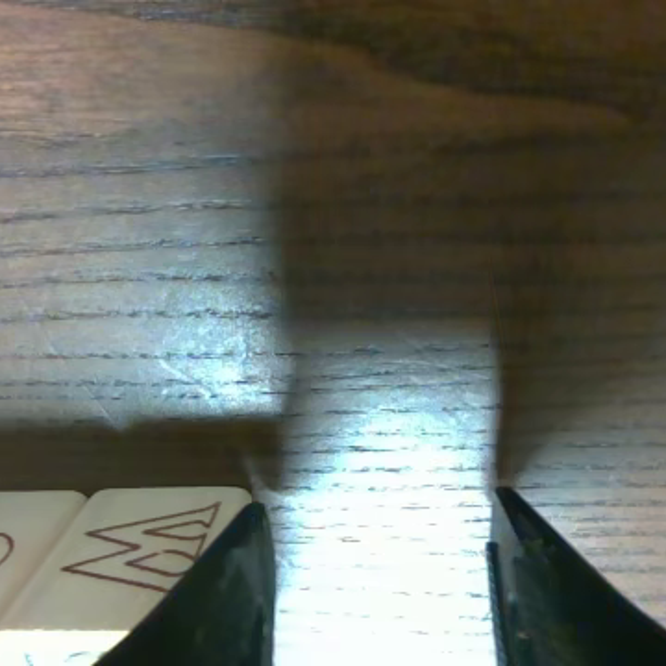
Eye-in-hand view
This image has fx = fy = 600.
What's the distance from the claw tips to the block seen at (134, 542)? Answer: 3.5 centimeters.
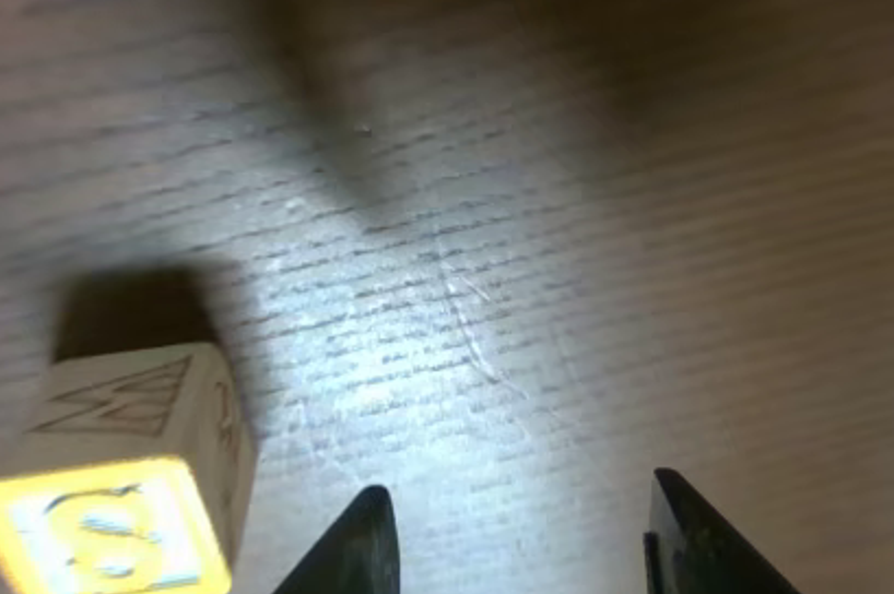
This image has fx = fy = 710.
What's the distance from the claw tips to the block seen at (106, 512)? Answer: 5.7 centimeters.
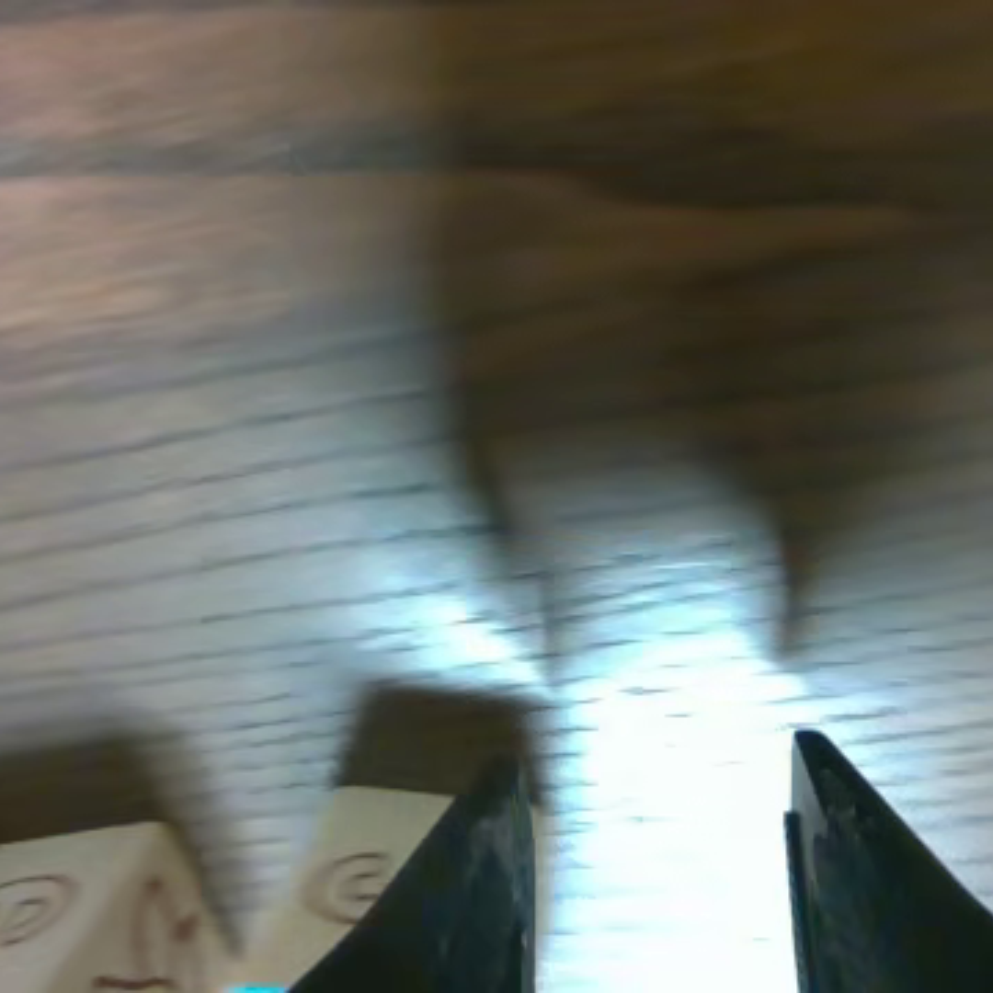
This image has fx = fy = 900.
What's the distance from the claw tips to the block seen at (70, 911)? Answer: 7.0 centimeters.
